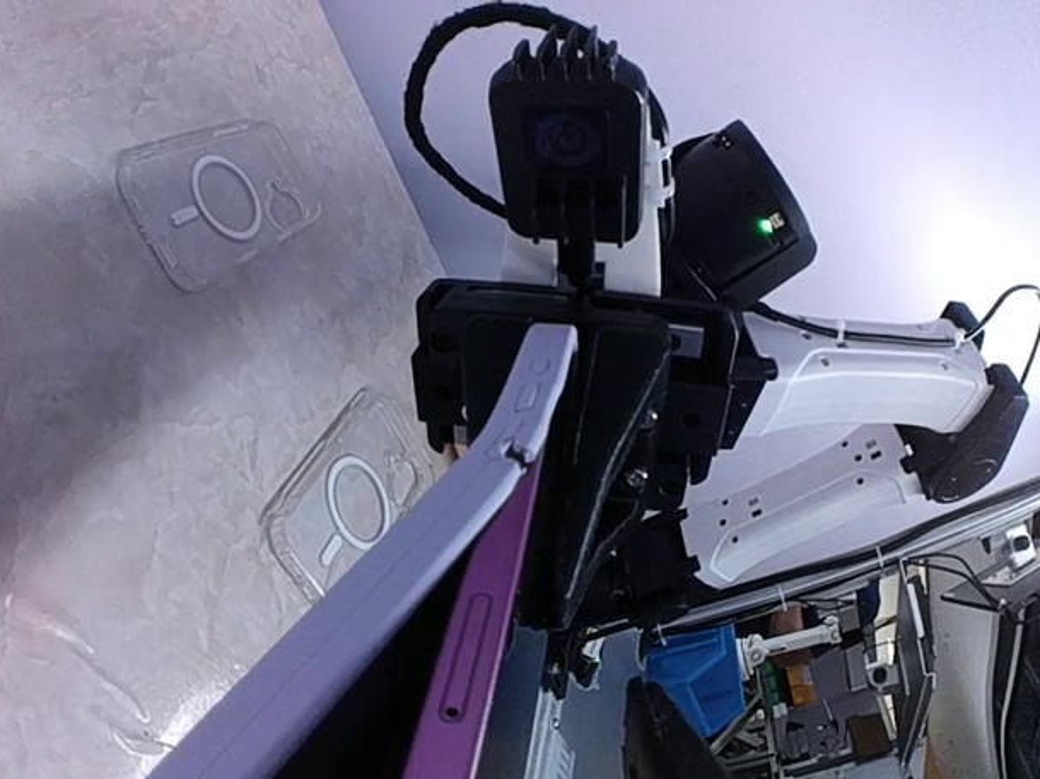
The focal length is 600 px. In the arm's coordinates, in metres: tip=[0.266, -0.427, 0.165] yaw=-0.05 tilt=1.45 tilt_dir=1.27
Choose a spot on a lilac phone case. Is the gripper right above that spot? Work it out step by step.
Lilac phone case: pixel (344, 634)
Where the gripper would land: (94, 736)
Offset right in the image ≈ -0.043 m (measured parallel to the ground, though from here the point appears right of the landing spot)
Offset up in the image ≈ -0.004 m
Image right, in the arm's axes = (cos(yaw), sin(yaw)) = (cos(-0.05), sin(-0.05)) = (0.999, -0.050)
Image up, in the arm's axes = (-sin(yaw), cos(yaw)) = (0.050, 0.999)
Move = offset right · image right + offset up · image up = -0.043 · (0.999, -0.050) + (-0.004) · (0.050, 0.999) = (-0.043, -0.002) m
Goal = tip + move = (0.266, -0.427) + (-0.043, -0.002) = (0.223, -0.429) m
Distance to move = √((-0.043)² + (-0.002)²) = 0.043 m
Lined up (within 0.02 m)? 0.043 ≥ 0.02, so no
